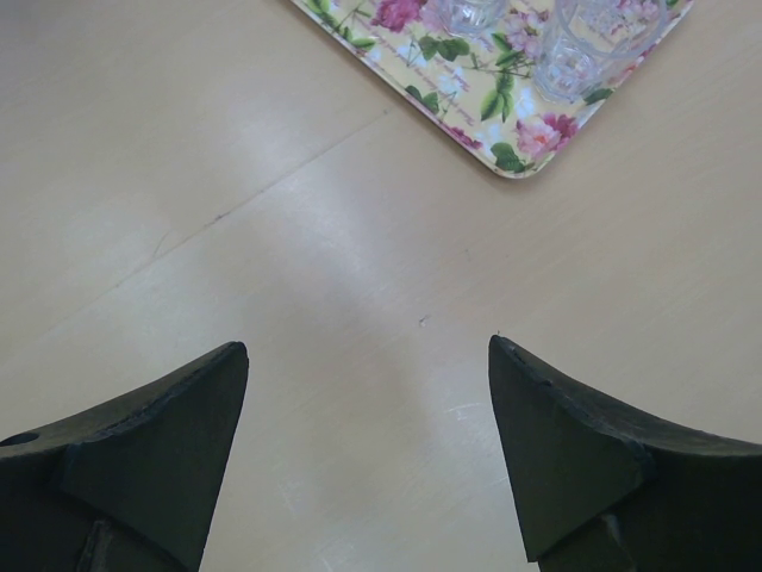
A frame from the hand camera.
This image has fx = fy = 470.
- What is the depth gap between the gripper fingertips and the floral tray at pixel (469, 84), along the approach direction only in inches? Digits only.
= 9.8
- What is the depth gap between the gripper fingertips and the small tumbler at pixel (593, 38), along the approach direction only in inches? Digits only.
= 11.0
- How far does the floral tray at pixel (469, 84) sit to either side of the jaws in inches? Digits only. Count right as positive.
= +2.7
- Lateral shift needed to align the end effector with the small tumbler at pixel (593, 38) in inches? Digits only. Count right as positive.
= +6.3
